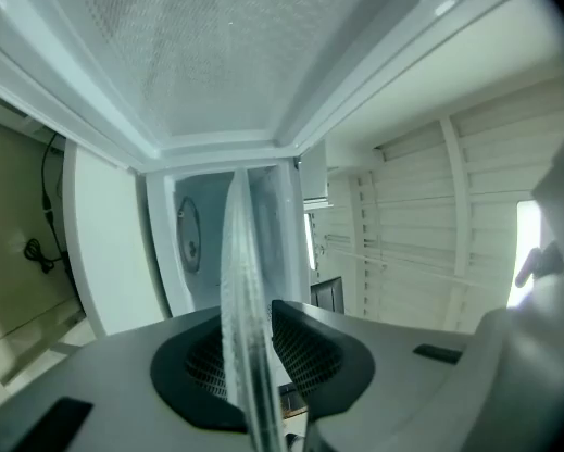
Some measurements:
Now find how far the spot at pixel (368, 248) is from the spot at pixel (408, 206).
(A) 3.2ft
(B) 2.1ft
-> (A)
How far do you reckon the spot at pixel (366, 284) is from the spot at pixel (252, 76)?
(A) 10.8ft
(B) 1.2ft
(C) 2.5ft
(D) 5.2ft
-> (A)
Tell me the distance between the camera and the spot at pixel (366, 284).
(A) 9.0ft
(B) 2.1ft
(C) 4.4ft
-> (A)
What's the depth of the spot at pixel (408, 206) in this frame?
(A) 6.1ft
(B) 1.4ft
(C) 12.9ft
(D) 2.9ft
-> (A)
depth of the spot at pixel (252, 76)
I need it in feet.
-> 0.3ft
